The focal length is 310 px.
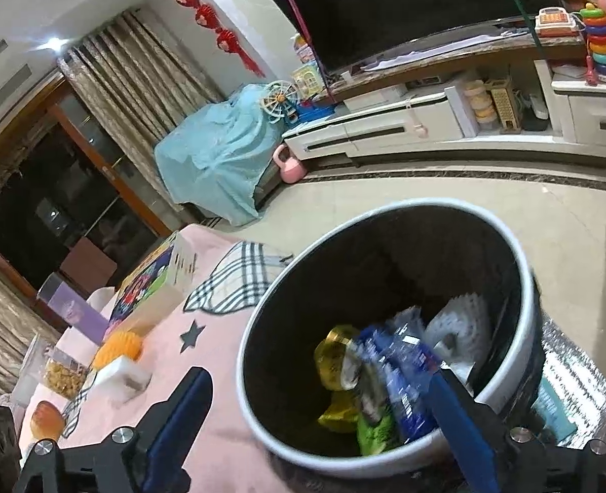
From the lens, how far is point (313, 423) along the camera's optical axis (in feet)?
0.696

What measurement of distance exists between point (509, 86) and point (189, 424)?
124.4cm

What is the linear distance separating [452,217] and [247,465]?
0.741 ft

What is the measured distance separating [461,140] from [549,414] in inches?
42.65

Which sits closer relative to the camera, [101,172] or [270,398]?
[270,398]

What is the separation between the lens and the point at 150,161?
2.389m

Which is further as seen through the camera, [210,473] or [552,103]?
[552,103]

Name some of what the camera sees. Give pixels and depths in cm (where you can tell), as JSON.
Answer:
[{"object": "blue plastic wrapper", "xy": [401, 374], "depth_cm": 18.0}, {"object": "green-and-gold snack pouch", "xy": [365, 407]}, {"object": "trash bin", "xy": [527, 344], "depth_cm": 10.7}]

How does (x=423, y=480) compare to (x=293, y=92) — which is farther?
(x=293, y=92)

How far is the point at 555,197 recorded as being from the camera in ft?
2.359

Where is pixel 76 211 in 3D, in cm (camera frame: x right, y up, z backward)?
(-270.4, 51.3, -299.9)

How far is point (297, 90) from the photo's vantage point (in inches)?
70.00

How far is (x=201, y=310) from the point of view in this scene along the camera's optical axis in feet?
1.206

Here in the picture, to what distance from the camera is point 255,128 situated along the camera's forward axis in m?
1.863

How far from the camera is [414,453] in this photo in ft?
0.319

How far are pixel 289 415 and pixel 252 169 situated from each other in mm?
1836

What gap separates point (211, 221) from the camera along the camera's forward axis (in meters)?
2.507

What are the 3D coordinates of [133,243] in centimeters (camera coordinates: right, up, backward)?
(-214.3, 9.7, -352.8)
